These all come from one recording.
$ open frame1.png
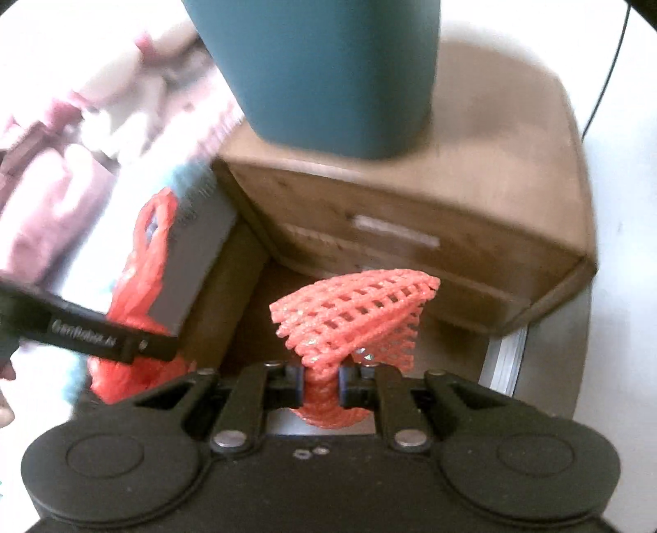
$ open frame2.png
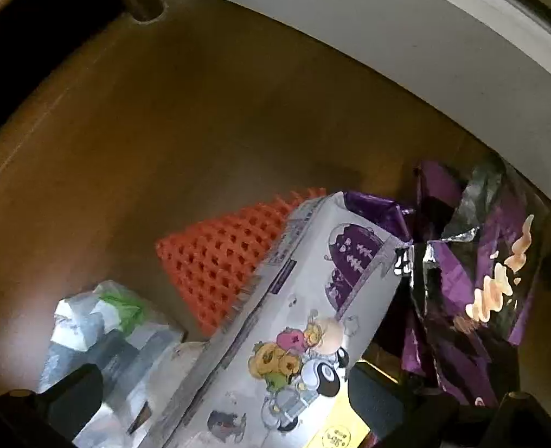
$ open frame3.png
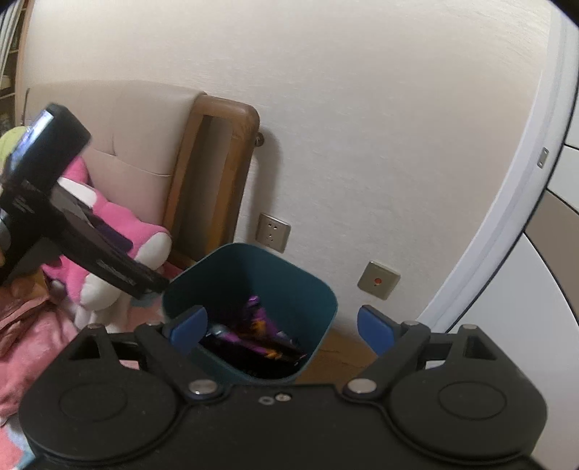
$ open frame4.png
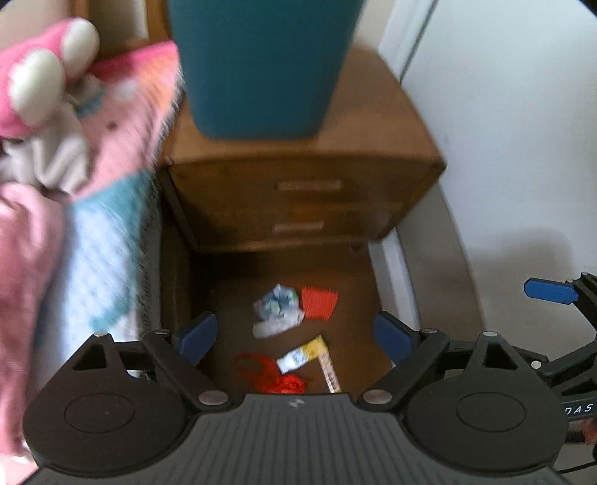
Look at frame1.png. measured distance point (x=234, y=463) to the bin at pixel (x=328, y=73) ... 269 mm
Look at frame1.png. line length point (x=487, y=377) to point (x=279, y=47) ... 689 mm
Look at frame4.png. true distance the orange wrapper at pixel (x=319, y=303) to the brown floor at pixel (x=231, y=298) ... 257 mm
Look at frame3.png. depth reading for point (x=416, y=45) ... 372 mm
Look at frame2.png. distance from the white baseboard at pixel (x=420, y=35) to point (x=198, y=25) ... 168 mm
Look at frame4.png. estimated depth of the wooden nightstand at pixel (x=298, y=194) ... 511 mm
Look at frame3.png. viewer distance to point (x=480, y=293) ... 470 mm
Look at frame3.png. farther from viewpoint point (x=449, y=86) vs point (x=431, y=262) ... Point (x=431, y=262)
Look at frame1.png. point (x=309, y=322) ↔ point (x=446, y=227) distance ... 285 mm
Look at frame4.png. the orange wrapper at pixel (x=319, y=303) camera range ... 814 mm
